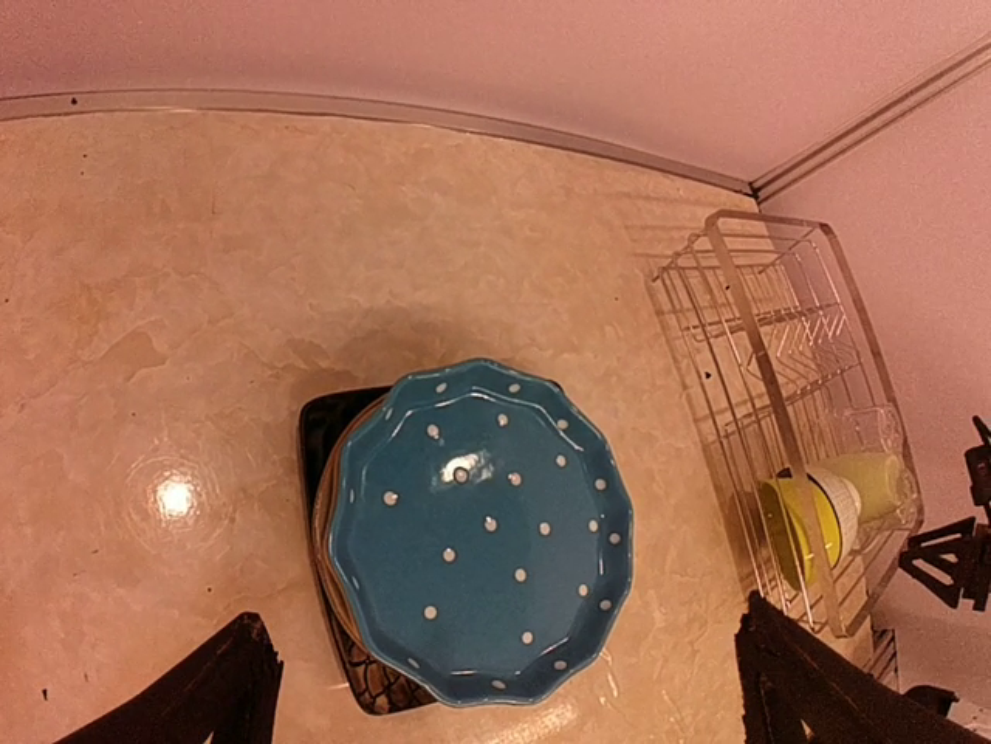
* **the blue white-dotted plate at [483, 520] left-right offset:** Left 0.8 cm.
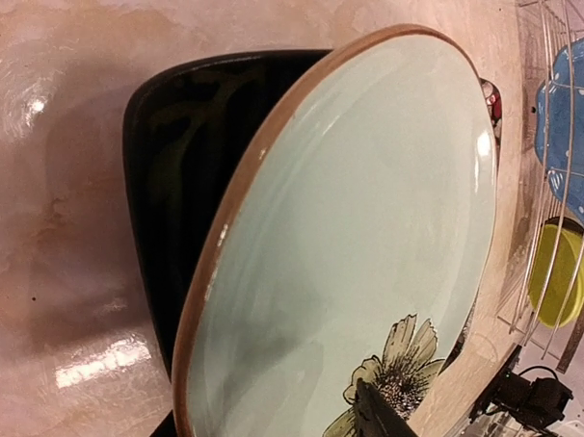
* **the blue plate at [559, 108] left-right offset:** Right 25.5 cm.
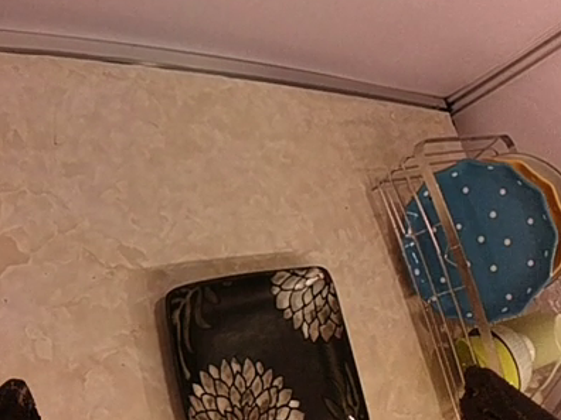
* **the black square plate at [274, 403] left-right offset:** Right 2.9 cm.
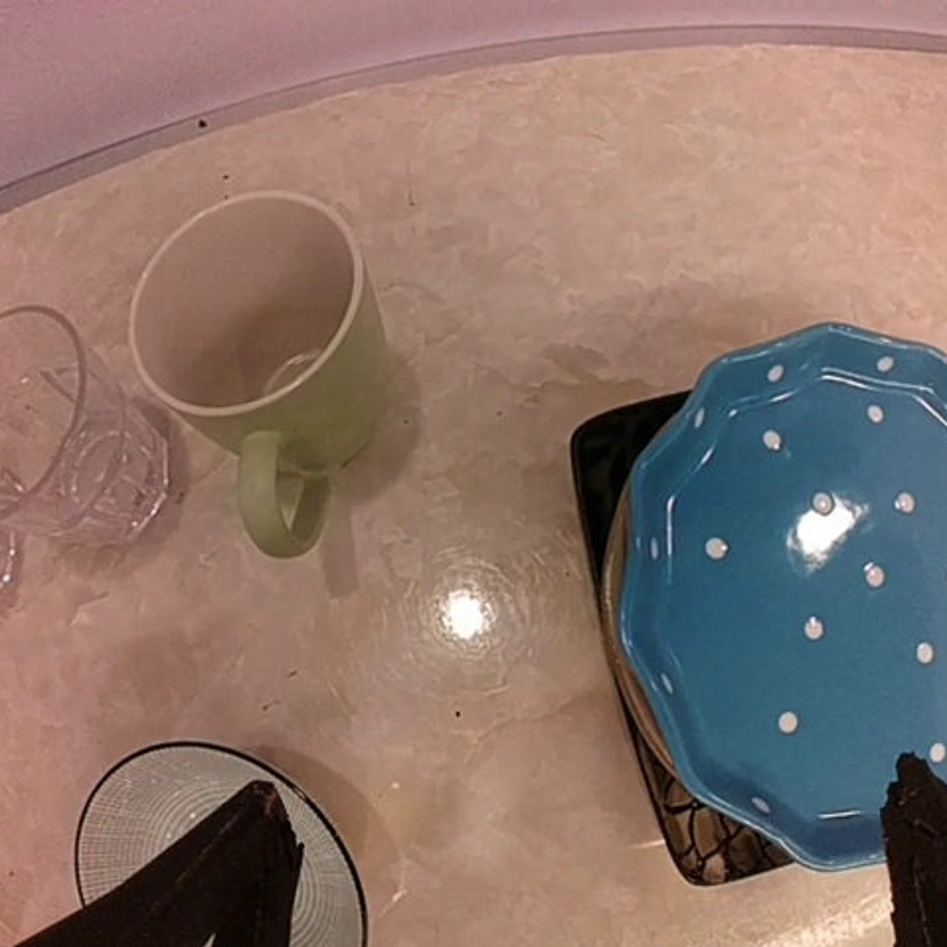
* **the blue white-dotted scalloped plate at [855, 584] left-right offset:** Right 9.8 cm.
